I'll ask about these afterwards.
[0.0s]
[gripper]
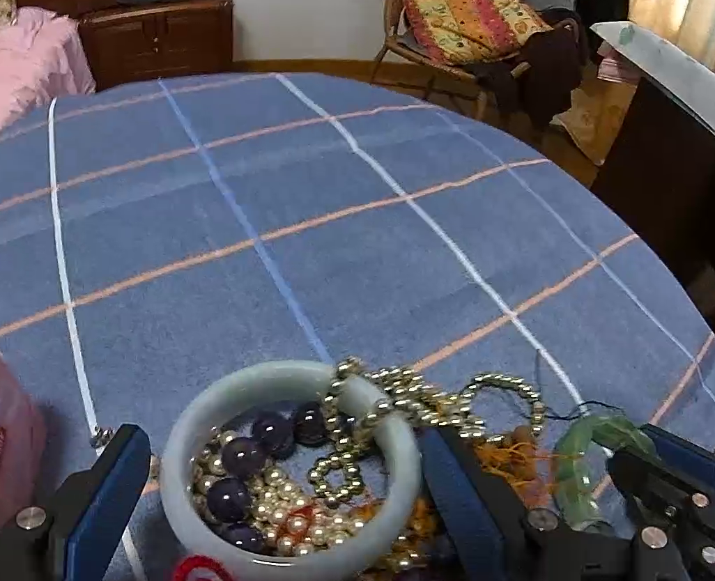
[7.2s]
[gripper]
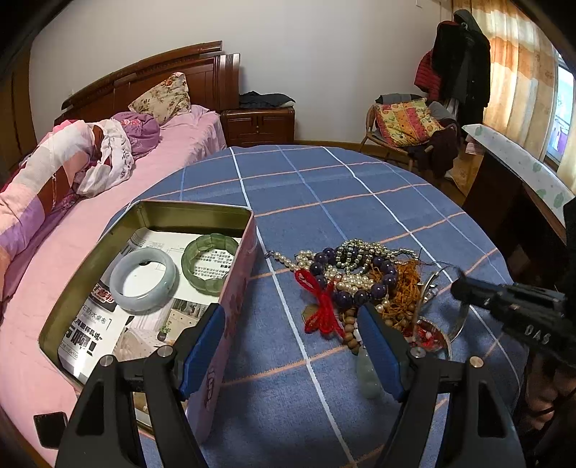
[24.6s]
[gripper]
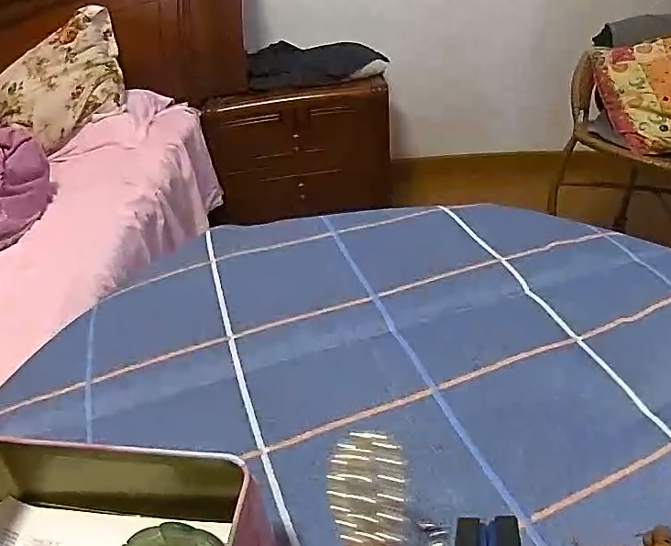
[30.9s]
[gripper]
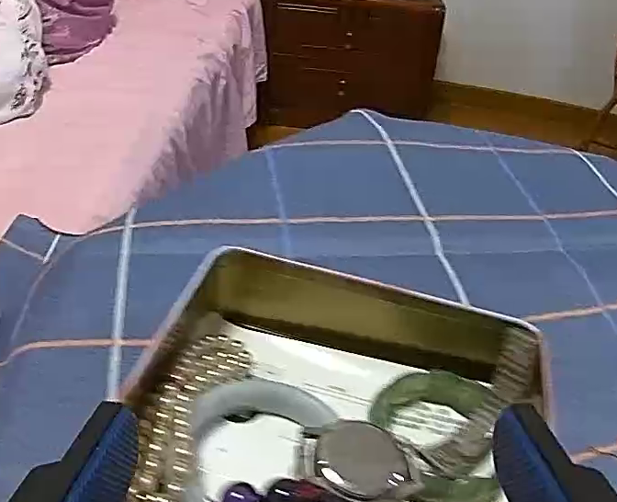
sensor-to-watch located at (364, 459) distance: 19 cm.
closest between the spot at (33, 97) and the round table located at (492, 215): The round table located at (492, 215).
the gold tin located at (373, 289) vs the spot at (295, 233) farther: The spot at (295, 233).
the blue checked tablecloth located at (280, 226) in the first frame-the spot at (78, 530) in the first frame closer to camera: The spot at (78, 530) in the first frame.
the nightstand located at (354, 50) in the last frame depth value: 158 cm.
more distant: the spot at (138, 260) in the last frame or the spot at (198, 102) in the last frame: The spot at (198, 102) in the last frame.
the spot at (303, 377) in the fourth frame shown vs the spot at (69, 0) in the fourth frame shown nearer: The spot at (303, 377) in the fourth frame shown.
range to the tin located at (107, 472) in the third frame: 22 cm.
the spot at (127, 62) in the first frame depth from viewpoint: 117 cm.
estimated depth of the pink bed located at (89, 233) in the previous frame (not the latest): 93 cm.
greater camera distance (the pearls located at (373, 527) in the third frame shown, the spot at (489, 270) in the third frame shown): The spot at (489, 270) in the third frame shown.
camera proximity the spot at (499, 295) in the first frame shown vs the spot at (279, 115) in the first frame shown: The spot at (499, 295) in the first frame shown.
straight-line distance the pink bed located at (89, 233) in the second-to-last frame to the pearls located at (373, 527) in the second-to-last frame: 92 cm.
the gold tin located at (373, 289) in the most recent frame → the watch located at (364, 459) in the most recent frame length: 8 cm.
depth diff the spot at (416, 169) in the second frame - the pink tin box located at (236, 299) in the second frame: 90 cm.
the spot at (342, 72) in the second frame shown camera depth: 146 cm.
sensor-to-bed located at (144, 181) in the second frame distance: 63 cm.
